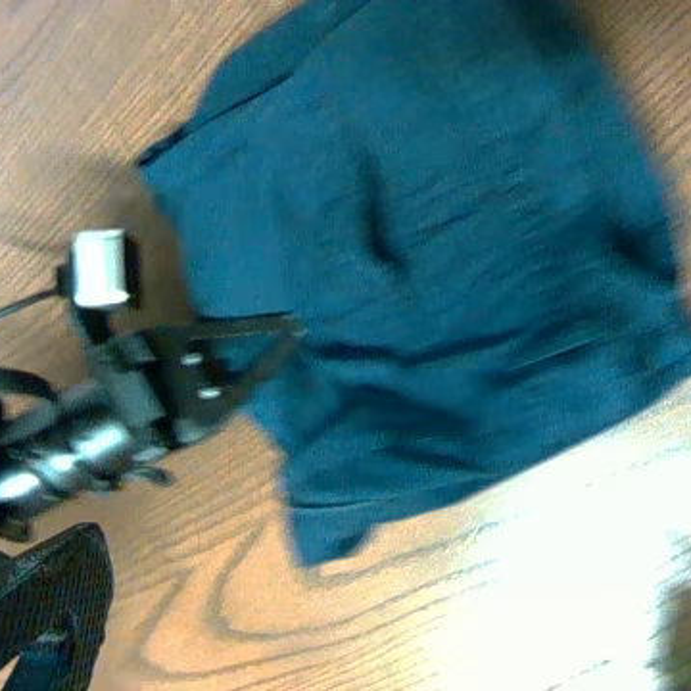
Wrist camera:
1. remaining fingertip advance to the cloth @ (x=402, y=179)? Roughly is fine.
Roughly 10 in ahead of the tips.
